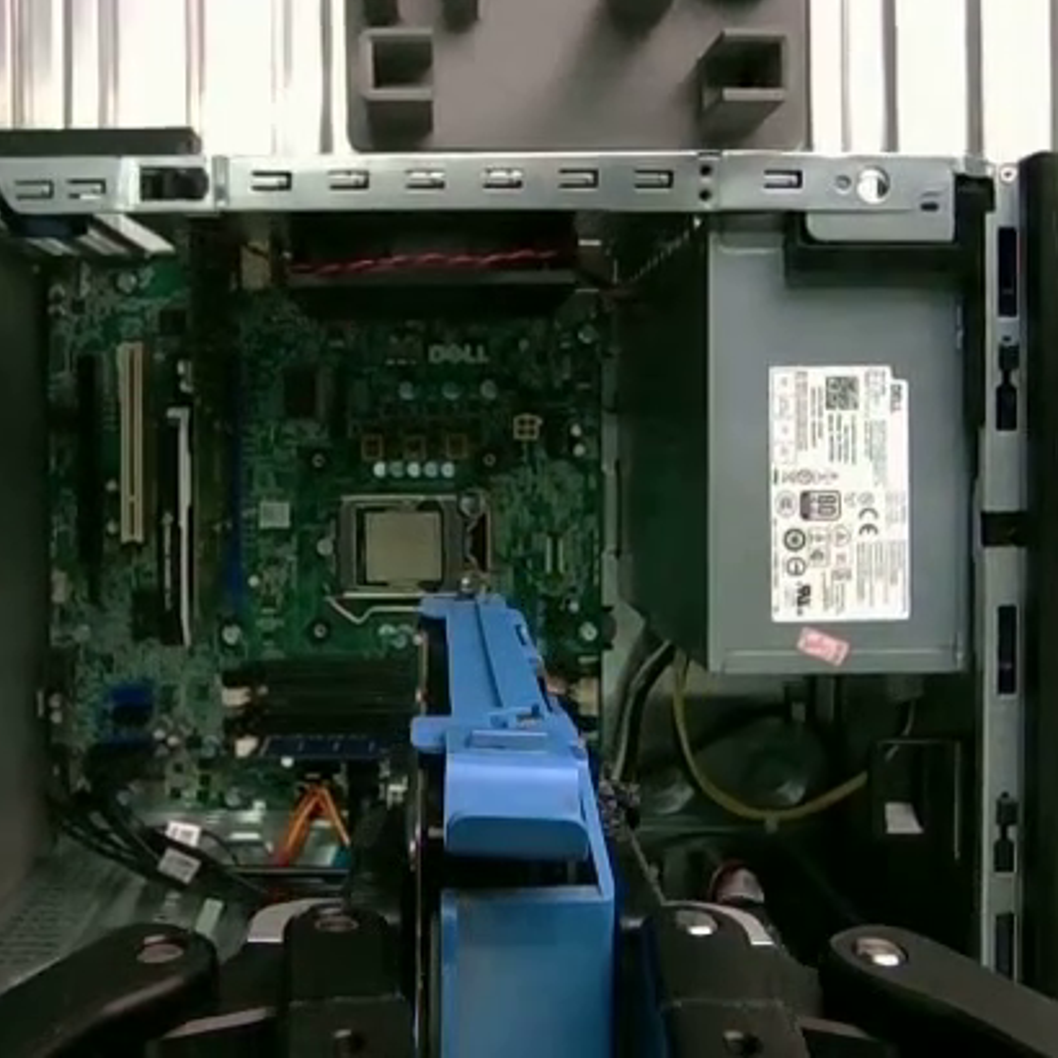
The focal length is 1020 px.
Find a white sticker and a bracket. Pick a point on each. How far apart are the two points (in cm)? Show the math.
White sticker: at (834, 468), depth ≈ 30.8 cm
Bracket: at (499, 778), depth ≈ 13.1 cm
Gap in the image plane ≈ 11.9 cm
Depth gap = 30.8 - 13.1 = 17.7 cm
Total distance = √(gap in the image plane² + depth gap²) = √(11.9² + 17.7²) = 21.3 cm
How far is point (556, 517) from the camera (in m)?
0.449
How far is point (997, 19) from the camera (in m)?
0.463
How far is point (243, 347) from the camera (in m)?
0.447
